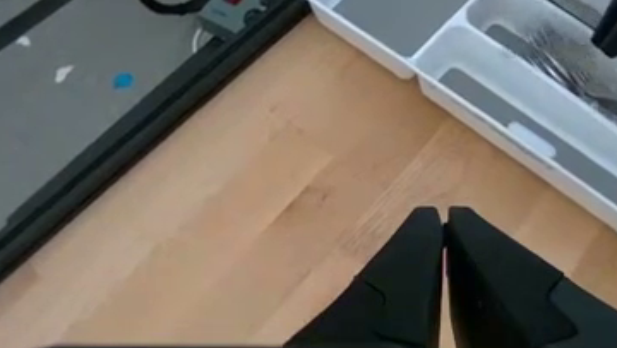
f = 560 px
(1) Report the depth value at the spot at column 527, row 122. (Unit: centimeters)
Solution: ~41.1 centimeters
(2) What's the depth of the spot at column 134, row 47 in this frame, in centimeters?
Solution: ~157.3 centimeters
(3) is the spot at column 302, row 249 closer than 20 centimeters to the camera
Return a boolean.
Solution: false
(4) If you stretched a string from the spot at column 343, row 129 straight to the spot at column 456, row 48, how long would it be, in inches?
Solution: ~4.3 inches
